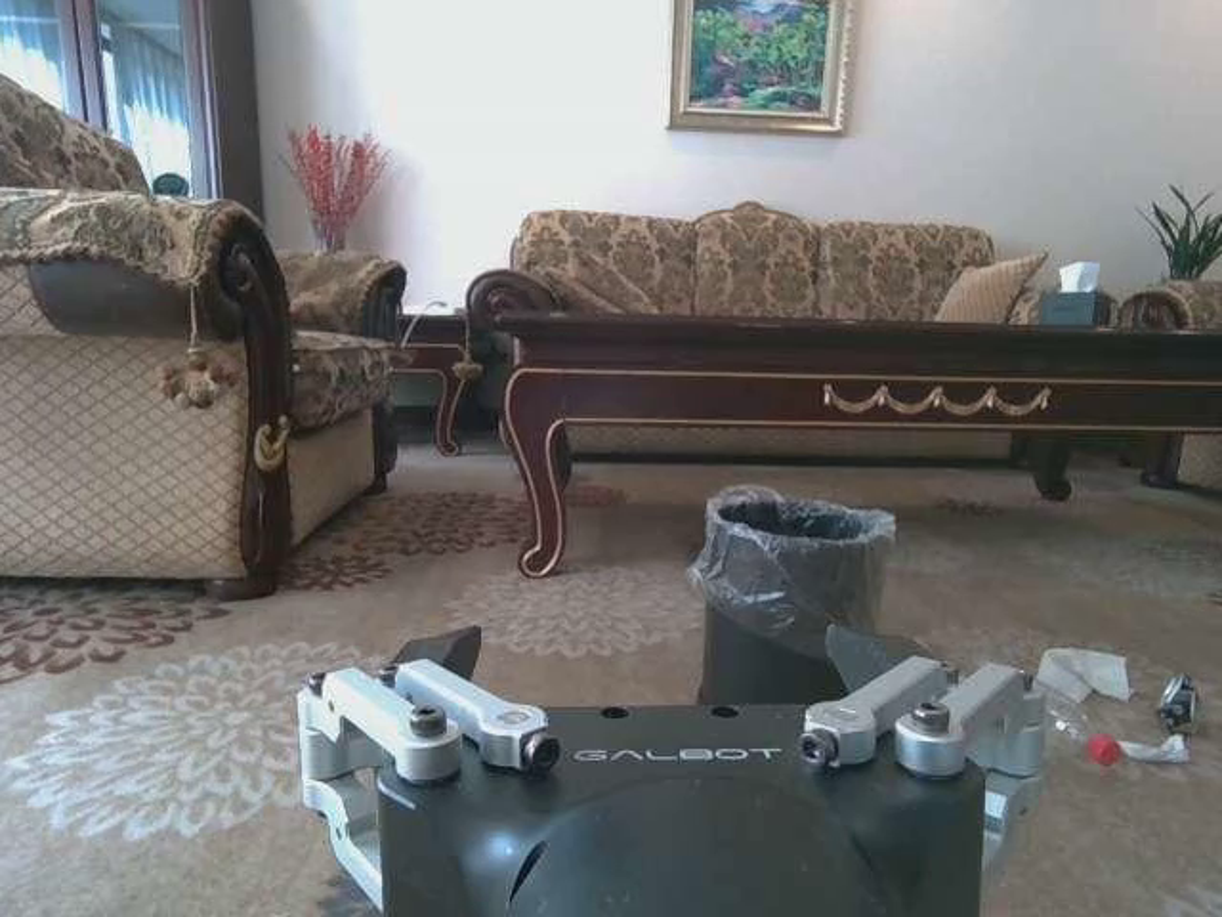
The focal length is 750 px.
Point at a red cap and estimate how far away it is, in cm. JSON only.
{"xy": [1104, 753], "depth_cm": 82.8}
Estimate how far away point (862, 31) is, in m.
3.241
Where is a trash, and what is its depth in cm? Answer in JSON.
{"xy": [1072, 669], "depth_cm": 102.4}
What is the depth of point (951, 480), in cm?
247.9
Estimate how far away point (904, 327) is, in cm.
133.9
